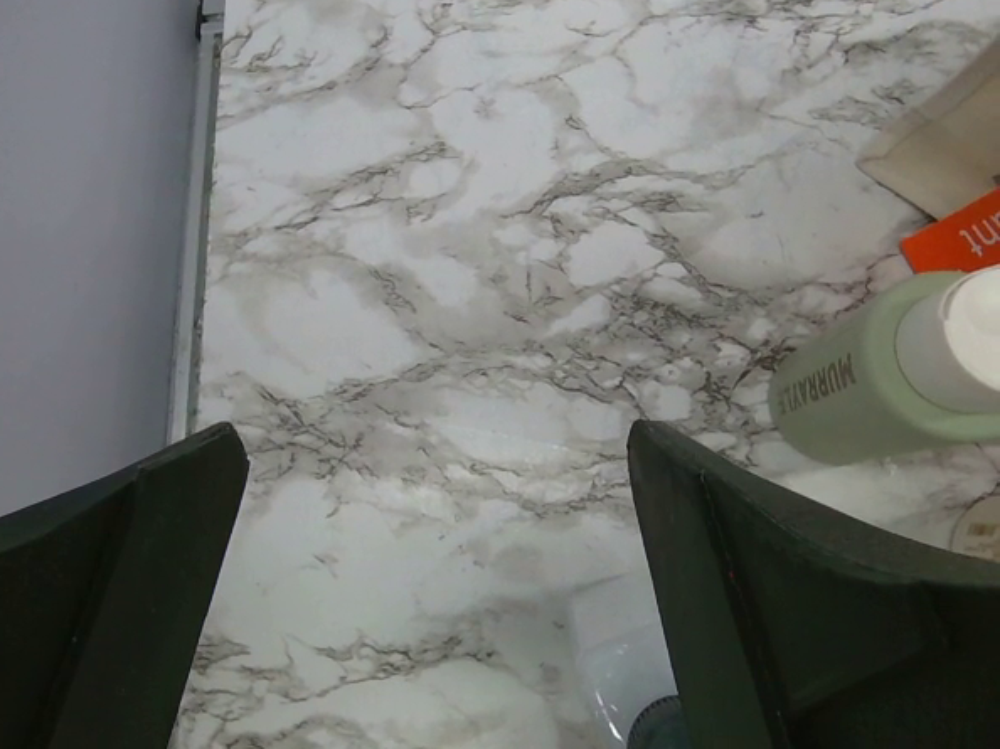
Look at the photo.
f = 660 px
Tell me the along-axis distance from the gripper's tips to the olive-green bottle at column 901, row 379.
Roughly 7.1 centimeters.
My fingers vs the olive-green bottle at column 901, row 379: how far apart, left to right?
Something like 17.5 centimeters to the right.
